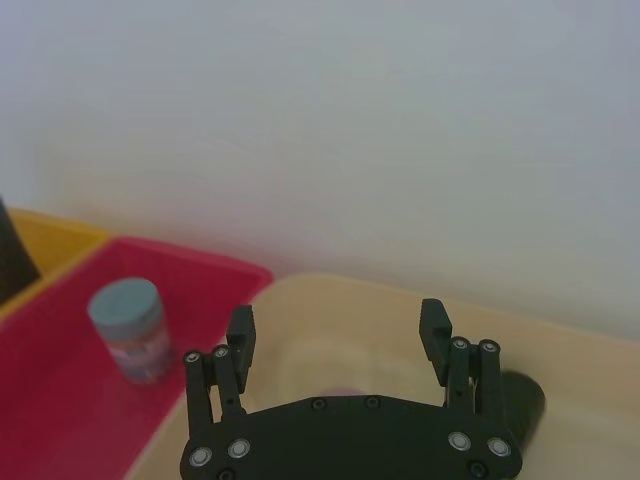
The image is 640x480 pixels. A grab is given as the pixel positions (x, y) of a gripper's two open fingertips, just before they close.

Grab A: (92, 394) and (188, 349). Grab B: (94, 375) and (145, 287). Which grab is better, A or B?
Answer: B

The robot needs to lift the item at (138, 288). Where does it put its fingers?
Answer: [[88, 348], [178, 307]]

